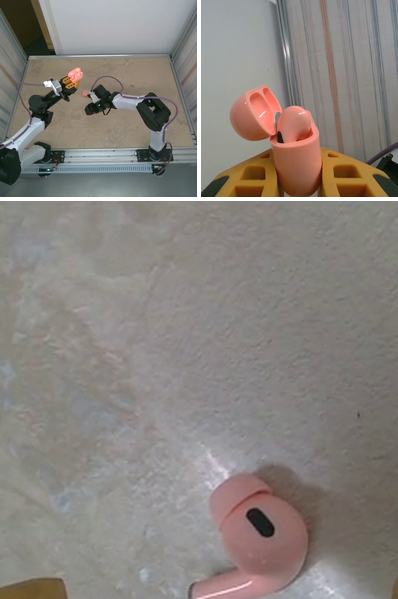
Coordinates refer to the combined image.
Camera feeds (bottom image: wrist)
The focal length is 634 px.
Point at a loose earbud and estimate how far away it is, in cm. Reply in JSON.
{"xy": [256, 547], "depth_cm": 11.7}
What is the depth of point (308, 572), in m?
0.124
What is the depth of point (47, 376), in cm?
16.0
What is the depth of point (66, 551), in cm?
15.8
